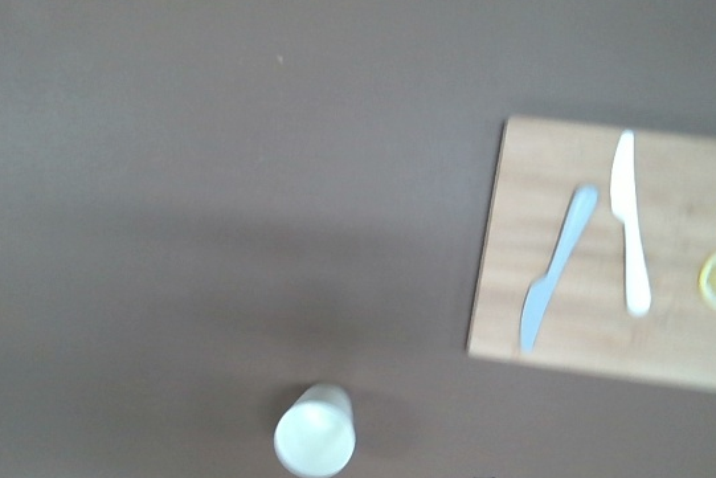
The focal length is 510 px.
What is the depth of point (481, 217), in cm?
52.0
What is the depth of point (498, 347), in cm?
53.1
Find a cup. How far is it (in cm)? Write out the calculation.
Location: (315, 432)
Endpoints: (292, 406), (347, 462)
Apparent span = sqrt((347 - 292)^2 + (462 - 406)^2) = 78 px
Actual span: about 7.5 cm
Depth = focal length * actual span / apparent span = 510 * 7.5 / 78 = 49.0 cm
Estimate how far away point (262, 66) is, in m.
0.507
